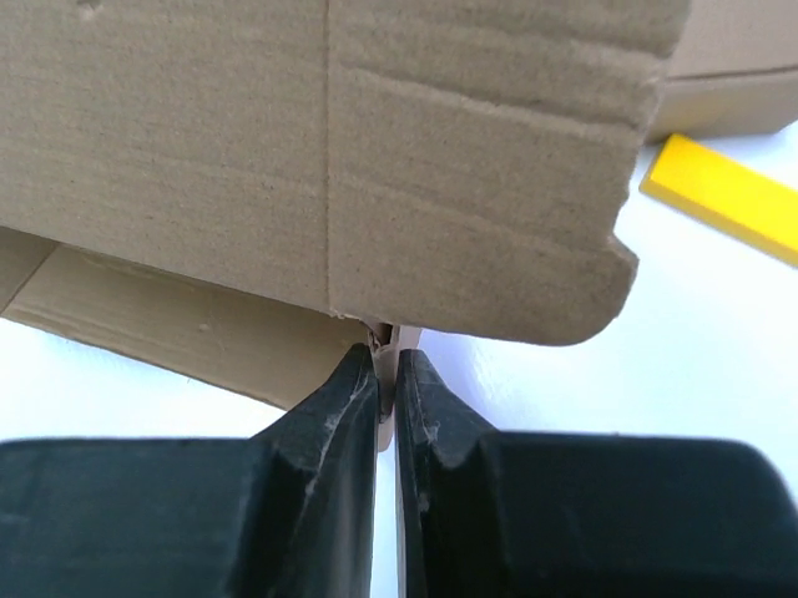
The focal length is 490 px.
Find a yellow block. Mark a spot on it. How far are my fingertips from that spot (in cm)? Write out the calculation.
Where the fingertips would meet: pixel (387, 356), depth ≈ 14.9 cm
Yellow block: pixel (749, 206), depth ≈ 23.3 cm
Forward = object depth - fingertip depth = 23.3 - 14.9 = 8.4 cm
Right of the fingertips ≈ 17.3 cm
Down from the fingertips ≈ -6.1 cm
Total distance = sqrt(forward^2 + right^2 + down^2) = sqrt(8.4^2 + 17.3^2 + (-6.1)^2) = 20.2 cm
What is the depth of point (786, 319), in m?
0.233
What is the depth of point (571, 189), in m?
0.068
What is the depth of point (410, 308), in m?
0.090
